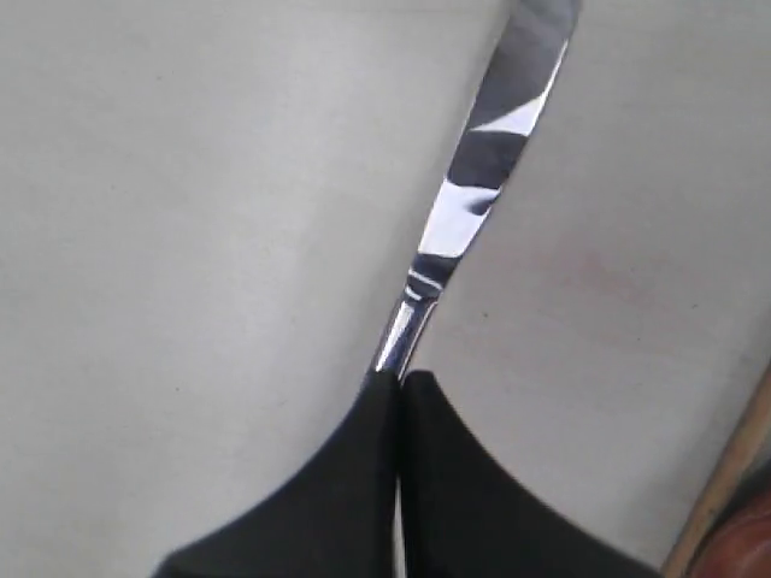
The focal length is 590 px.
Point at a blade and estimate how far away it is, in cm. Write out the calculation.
Location: (525, 60)
Edge pixels: (447, 173), (499, 193)
Apparent size = sqrt((499 - 447)^2 + (193 - 173)^2) = 56 px
True size: about 1.5 cm
Depth = focal length * true size / apparent size = 590 * 1.5 / 56 = 15.8 cm
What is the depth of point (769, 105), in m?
0.15
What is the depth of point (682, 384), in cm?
16.5
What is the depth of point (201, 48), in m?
0.16
